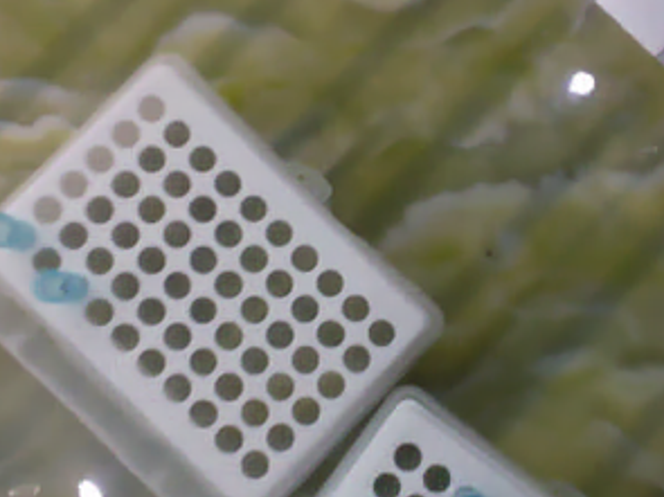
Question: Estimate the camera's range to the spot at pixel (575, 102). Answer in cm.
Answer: 34.3 centimetres

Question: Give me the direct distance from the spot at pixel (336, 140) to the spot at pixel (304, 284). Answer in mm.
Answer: 73 millimetres

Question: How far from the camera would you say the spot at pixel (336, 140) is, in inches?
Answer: 13.4 inches

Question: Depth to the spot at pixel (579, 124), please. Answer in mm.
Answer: 342 millimetres

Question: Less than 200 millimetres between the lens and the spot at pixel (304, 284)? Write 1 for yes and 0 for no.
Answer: 0

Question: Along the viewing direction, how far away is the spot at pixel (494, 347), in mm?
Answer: 336 millimetres

